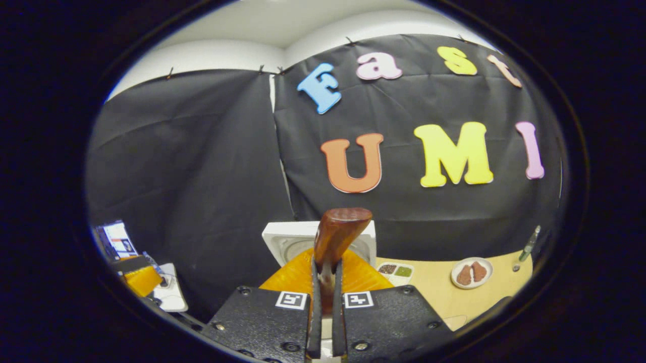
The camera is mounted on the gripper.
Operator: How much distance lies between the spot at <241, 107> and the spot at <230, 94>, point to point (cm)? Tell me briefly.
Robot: I get 19.1 centimetres.
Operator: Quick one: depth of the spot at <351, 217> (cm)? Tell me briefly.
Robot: The camera is 8.7 centimetres from the spot at <351, 217>.
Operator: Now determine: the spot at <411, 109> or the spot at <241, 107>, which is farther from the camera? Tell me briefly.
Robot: That would be the spot at <241, 107>.
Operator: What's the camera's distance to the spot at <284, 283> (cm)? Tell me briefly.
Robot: Approximately 8.2 centimetres.
